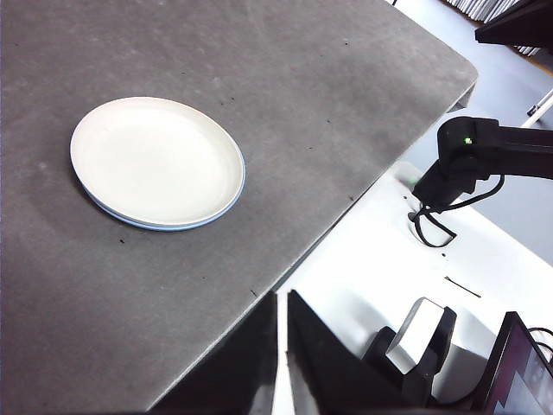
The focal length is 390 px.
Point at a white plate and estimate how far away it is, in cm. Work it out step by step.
Pixel: (158, 164)
Edge pixels: (72, 136), (240, 192)
Span in the image = √((240 − 72)² + (192 − 136)²) = 177 px
Actual span ≈ 21.3 cm
Distance from the camera = focal length × actual span ÷ span in the image = 390 × 21.3 ÷ 177 = 46.9 cm
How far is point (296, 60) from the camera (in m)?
0.75
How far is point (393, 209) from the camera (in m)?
0.59
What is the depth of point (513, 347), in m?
0.42
